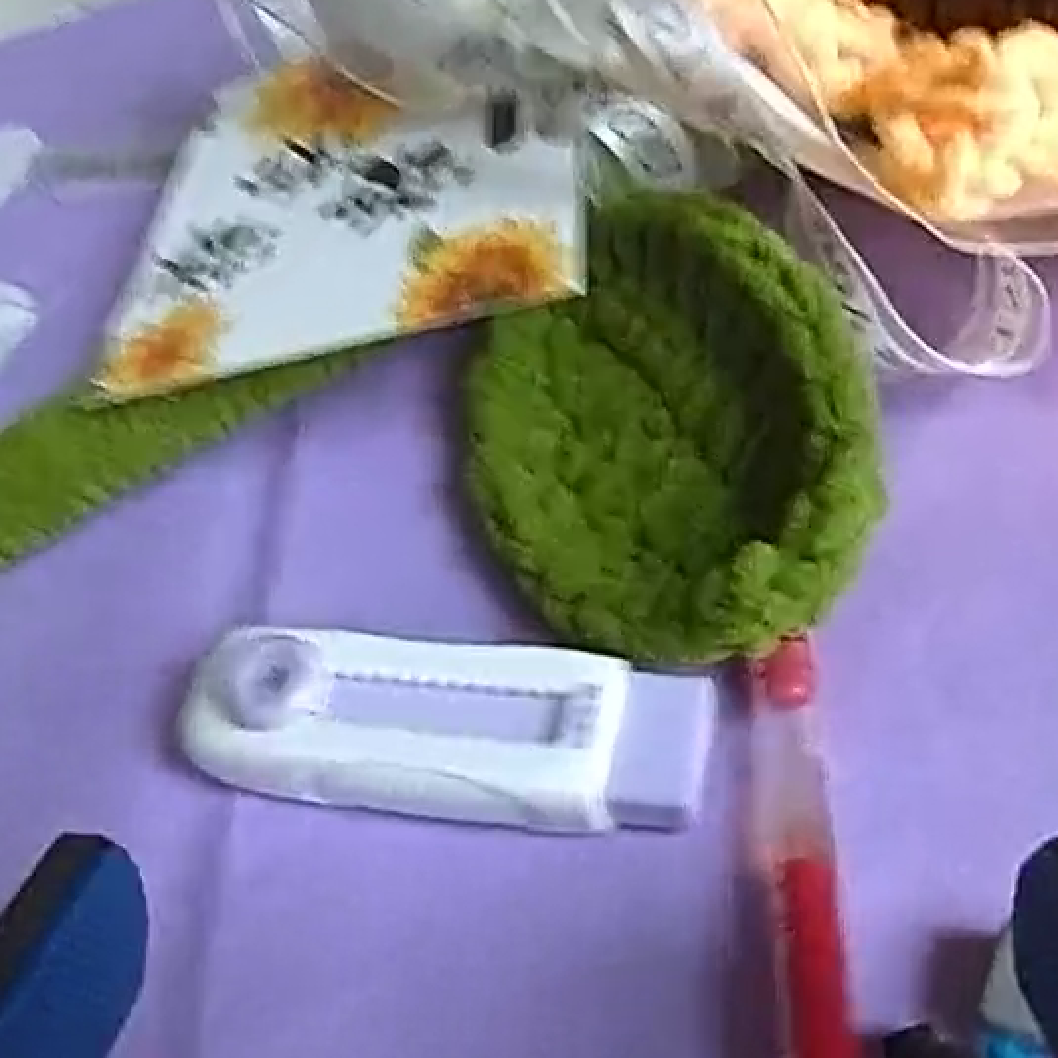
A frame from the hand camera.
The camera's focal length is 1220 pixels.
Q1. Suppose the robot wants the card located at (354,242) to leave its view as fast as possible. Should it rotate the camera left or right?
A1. Right.

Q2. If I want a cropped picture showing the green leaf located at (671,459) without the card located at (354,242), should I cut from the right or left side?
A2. Left.

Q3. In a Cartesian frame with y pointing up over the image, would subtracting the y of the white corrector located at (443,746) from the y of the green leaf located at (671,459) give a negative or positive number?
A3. Positive.

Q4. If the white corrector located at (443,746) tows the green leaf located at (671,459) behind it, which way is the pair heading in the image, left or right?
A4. Left.

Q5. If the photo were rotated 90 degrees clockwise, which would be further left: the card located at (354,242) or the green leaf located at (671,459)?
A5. The green leaf.

